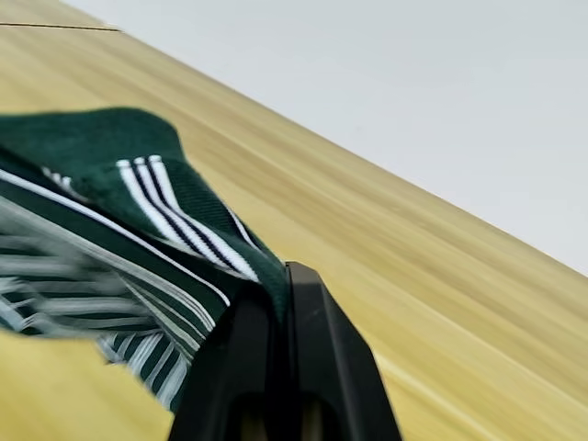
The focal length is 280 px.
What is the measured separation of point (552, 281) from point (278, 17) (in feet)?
2.240

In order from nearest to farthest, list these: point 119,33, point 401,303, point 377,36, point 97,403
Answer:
point 97,403, point 401,303, point 377,36, point 119,33

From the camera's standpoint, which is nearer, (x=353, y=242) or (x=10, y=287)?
(x=10, y=287)

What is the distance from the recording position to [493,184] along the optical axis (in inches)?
19.13

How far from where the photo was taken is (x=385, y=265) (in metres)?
0.399

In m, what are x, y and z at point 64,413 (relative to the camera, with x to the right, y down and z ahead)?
(-0.160, 0.124, 0.191)

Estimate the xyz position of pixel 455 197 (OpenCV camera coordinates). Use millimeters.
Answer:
(300, -72, 522)

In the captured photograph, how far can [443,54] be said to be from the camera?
440 mm

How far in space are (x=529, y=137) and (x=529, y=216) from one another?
134mm

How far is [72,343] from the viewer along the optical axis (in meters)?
0.215

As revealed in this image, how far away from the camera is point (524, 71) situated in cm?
40.4

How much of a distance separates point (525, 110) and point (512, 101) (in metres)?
0.025

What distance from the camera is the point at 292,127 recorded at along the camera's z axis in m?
0.640

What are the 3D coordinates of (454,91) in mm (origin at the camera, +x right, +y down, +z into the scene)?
(261, -237, 456)

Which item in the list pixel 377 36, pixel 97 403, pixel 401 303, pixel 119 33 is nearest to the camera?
pixel 97 403

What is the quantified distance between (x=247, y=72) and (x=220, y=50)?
2.93 inches

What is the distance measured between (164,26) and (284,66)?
1.016 ft

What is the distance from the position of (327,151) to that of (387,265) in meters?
0.318

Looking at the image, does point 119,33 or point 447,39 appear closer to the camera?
point 447,39

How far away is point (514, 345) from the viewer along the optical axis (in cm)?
35.0

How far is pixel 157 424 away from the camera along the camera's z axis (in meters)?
0.202

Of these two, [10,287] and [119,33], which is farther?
[119,33]

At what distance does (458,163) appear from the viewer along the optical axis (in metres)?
0.497
